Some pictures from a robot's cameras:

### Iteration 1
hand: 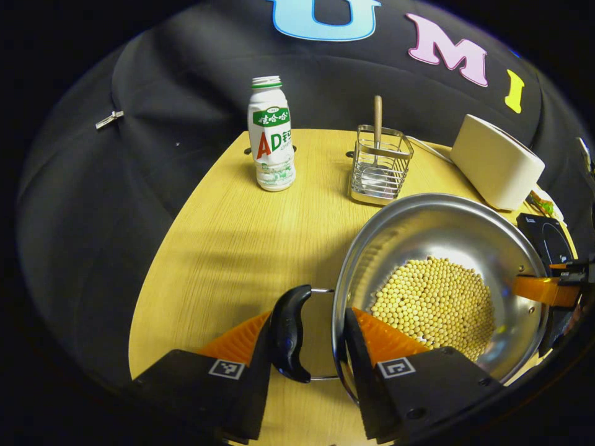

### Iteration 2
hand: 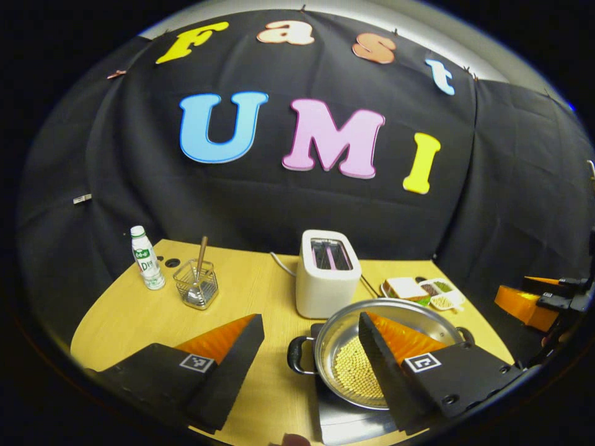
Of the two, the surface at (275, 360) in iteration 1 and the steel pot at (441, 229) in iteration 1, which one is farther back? the steel pot at (441, 229) in iteration 1
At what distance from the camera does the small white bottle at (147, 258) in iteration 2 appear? 39.7 centimetres
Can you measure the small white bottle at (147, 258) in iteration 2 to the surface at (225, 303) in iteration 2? 24.8 centimetres
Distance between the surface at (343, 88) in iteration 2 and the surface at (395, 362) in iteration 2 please 84.6 centimetres
